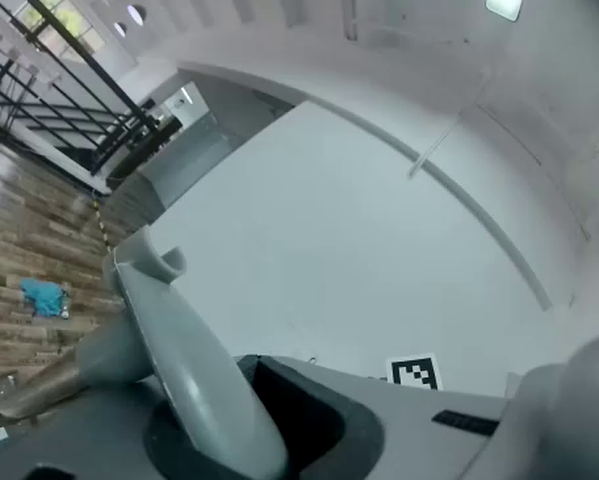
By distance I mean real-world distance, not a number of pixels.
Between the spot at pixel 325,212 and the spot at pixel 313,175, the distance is 0.28m.
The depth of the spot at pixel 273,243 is 1.11m.
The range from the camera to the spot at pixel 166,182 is 4.12m.
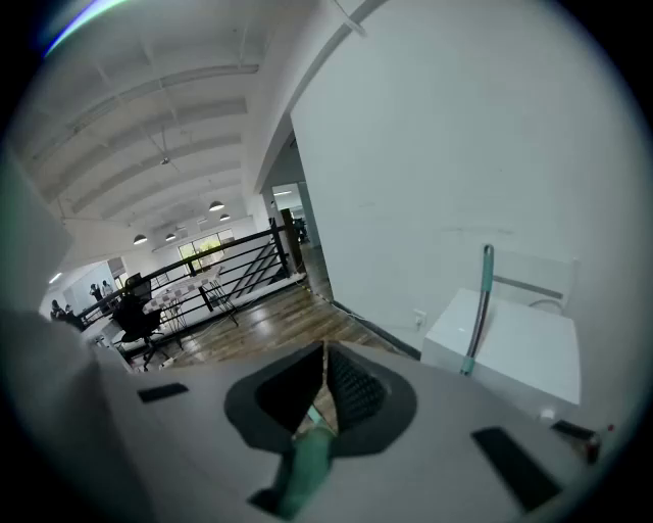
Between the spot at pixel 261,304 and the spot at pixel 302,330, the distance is 1.03m.
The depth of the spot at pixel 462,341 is 0.29m.
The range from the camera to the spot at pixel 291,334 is 1.48m.
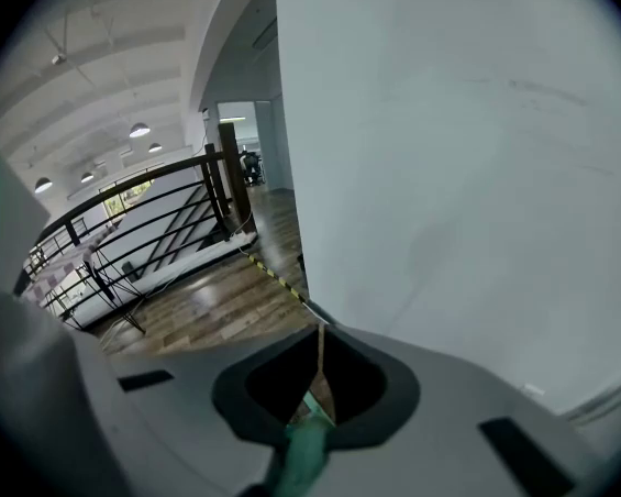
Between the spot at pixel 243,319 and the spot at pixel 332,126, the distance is 1.16m.
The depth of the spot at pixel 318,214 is 0.61m.
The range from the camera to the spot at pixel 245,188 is 1.65m.
